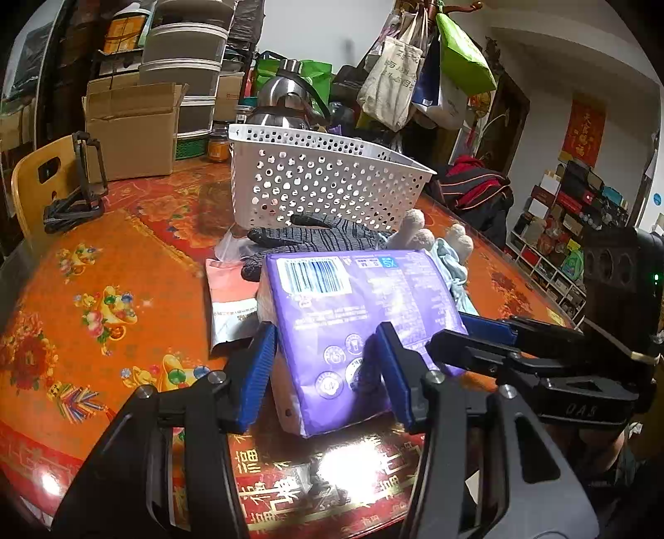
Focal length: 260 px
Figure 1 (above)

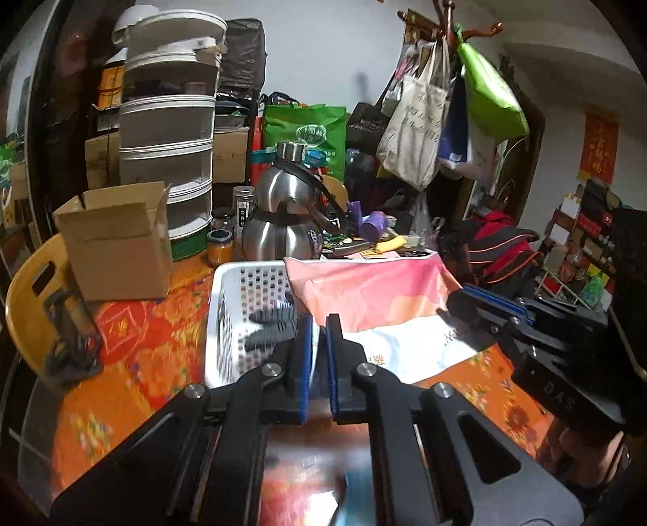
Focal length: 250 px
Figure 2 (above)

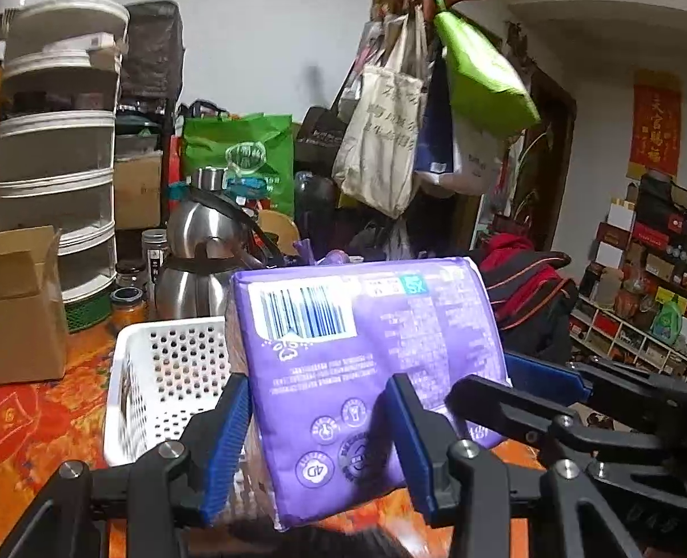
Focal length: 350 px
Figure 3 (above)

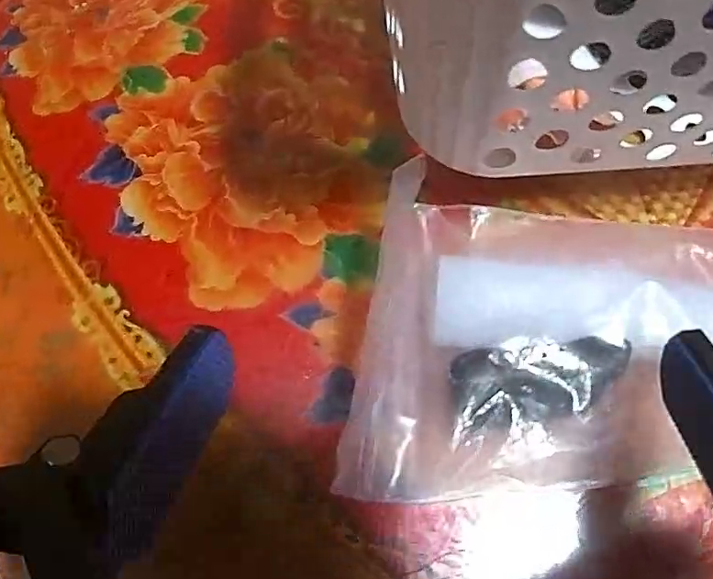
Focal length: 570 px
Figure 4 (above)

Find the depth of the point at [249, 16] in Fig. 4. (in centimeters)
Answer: 19.0 cm
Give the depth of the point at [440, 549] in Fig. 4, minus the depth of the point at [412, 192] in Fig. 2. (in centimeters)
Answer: -83.4 cm
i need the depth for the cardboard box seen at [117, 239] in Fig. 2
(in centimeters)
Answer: 32.3 cm
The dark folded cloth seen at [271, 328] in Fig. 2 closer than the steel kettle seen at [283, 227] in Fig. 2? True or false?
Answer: True
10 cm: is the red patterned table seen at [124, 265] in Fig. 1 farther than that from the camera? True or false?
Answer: True
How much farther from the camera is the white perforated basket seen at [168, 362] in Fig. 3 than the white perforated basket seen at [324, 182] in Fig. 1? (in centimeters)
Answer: 6.9 cm
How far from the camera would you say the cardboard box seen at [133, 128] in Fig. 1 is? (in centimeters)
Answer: 34.5 cm
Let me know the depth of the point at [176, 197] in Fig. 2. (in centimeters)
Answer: 46.2 cm
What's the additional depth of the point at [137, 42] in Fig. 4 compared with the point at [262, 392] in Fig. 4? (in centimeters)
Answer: 5.4 cm
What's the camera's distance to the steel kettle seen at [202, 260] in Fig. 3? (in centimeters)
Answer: 45.5 cm
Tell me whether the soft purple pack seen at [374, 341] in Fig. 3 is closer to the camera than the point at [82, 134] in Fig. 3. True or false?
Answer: True
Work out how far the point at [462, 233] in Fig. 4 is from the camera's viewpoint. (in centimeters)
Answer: 14.7 cm
